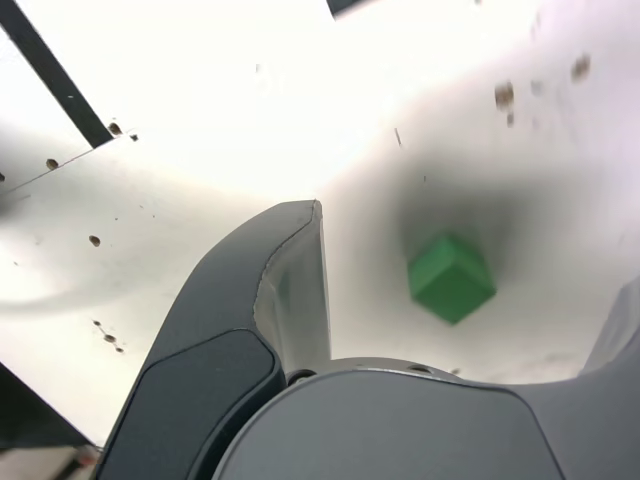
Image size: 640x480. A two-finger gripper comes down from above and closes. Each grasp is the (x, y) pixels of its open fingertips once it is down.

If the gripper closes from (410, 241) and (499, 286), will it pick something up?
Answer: Yes

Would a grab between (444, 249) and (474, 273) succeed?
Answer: No

